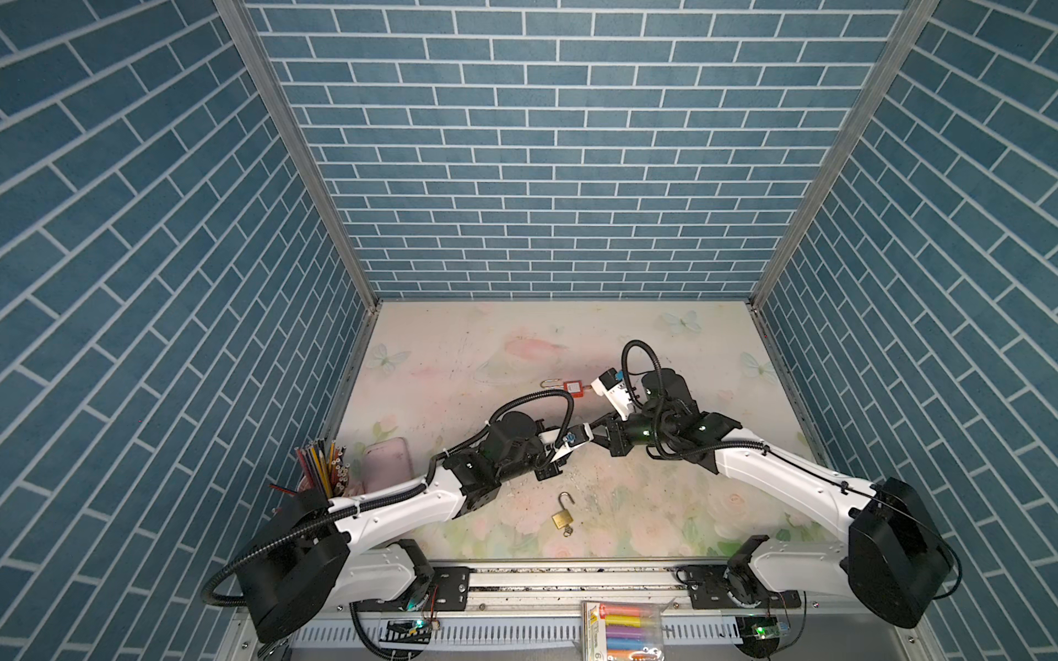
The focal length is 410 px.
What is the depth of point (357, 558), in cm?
53.9
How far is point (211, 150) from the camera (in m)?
0.675
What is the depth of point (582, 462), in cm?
91.1
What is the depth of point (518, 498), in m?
0.865
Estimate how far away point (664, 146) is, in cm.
91.1
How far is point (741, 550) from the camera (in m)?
0.683
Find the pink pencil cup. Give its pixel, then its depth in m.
(322, 459), 0.765 m
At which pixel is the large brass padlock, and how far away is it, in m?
(563, 519), 0.842 m
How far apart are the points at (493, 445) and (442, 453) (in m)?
0.092
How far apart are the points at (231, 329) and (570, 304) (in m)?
0.820
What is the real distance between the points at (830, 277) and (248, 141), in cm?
126.3
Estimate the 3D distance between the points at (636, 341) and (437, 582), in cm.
57.5
